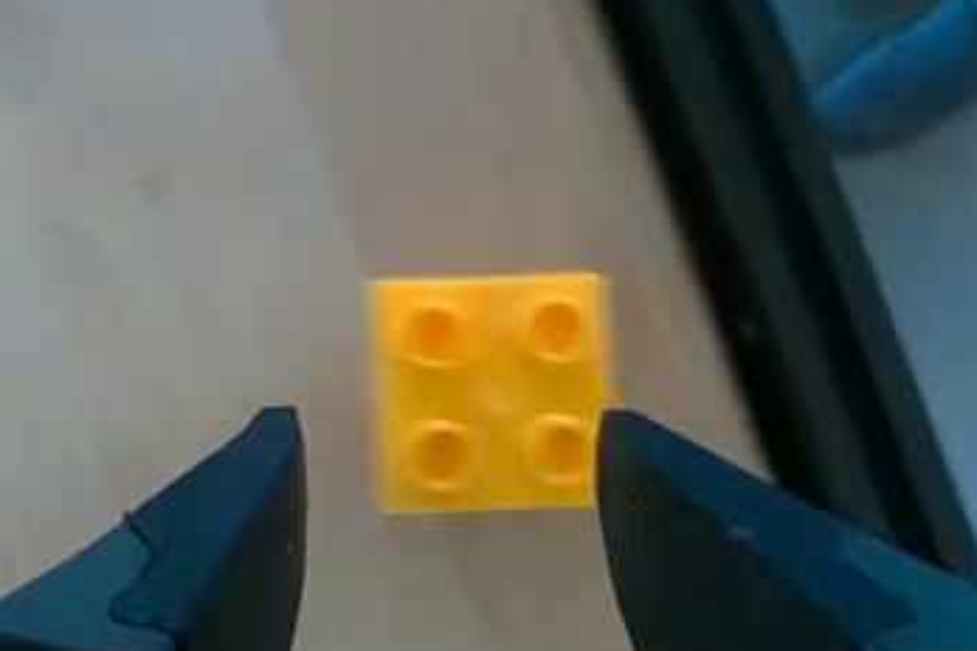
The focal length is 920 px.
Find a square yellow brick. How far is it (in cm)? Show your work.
Location: (494, 393)
Edges: (377, 395), (613, 390)
Apparent size = sqrt((613 - 377)^2 + (395 - 390)^2) = 236 px
Real size ≈ 3.4 cm
Depth = focal length * real size / apparent size = 920 * 3.4 / 236 = 13.3 cm
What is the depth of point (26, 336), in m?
0.149
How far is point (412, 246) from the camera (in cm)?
15.1
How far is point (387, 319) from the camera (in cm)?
13.2
